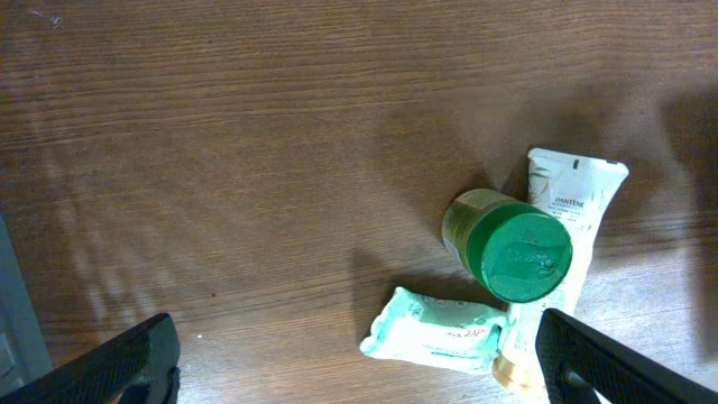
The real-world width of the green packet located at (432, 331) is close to 58 millimeters.
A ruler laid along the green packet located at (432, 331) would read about 111 millimeters.
